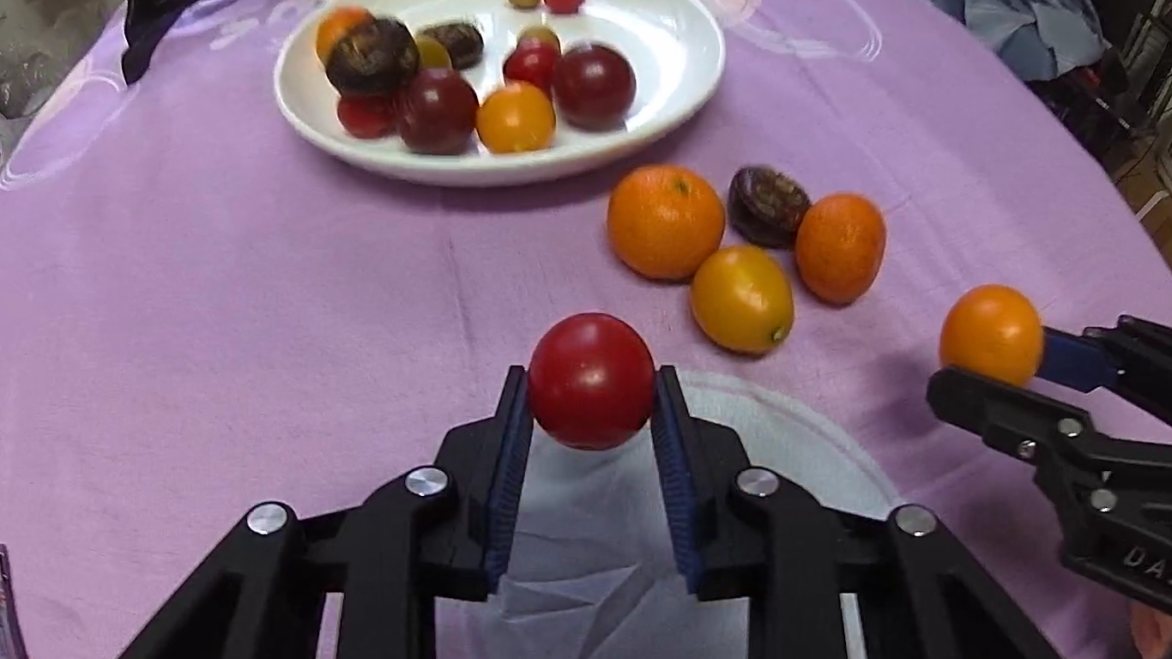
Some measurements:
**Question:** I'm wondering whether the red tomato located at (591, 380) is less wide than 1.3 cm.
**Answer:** Nope.

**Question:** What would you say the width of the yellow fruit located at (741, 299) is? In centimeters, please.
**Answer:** The physical width of the yellow fruit located at (741, 299) comes out to 3.7 cm.

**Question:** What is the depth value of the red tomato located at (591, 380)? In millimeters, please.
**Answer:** In this image, the depth of the red tomato located at (591, 380) is roughly 107 mm.

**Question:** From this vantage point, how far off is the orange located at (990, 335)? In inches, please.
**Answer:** The orange located at (990, 335) sits 4.8 in from the camera.

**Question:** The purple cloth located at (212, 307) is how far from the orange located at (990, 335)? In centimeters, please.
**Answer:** distance from the orange located at (990, 335) to the purple cloth located at (212, 307) is roughly 28.9 cm

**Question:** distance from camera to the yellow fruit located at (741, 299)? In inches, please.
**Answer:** The z-distance from the camera to the yellow fruit located at (741, 299) is 6.8 in.

